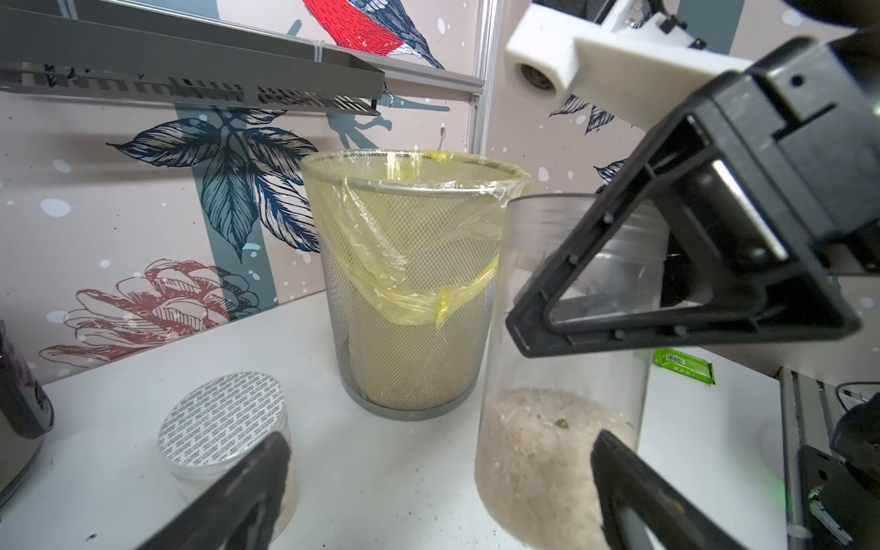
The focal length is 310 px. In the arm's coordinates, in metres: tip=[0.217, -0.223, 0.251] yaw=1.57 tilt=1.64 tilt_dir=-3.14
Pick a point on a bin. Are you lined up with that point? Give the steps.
Bin: pixel (414, 352)
Spot straight below the gripper: below the picture
Gap right in the picture ≈ -0.018 m
Gap up in the picture ≈ 0.214 m
Picture right, in the arm's axes = (cos(yaw), sin(yaw)) = (cos(1.57), sin(1.57)) = (0.001, 1.000)
Picture up, in the arm's axes = (-sin(yaw), cos(yaw)) = (-1.000, 0.001)
Move = gap right · picture right + gap up · picture up = -0.018 · (0.001, 1.000) + 0.214 · (-1.000, 0.001) = (-0.214, -0.018) m
New position = tip + move = (0.217, -0.223) + (-0.214, -0.018) = (0.003, -0.241) m
Distance to move = √((-0.214)² + (-0.018)²) = 0.215 m
Lined up (within 0.02 m)? 0.215 ≥ 0.02, so no
